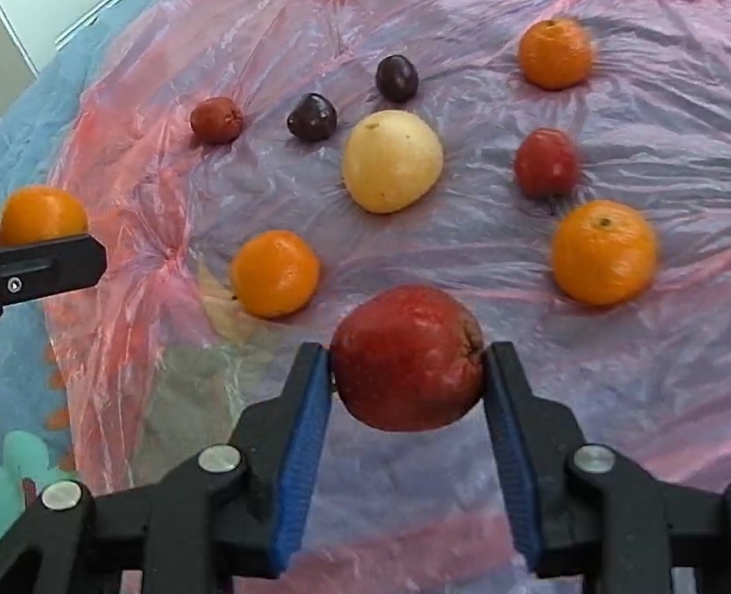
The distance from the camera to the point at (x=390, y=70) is 11.8 inches.
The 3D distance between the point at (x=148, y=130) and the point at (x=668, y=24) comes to 14.1 inches.
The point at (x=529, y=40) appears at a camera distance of 10.8 inches.
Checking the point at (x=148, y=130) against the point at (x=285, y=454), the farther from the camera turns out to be the point at (x=148, y=130).
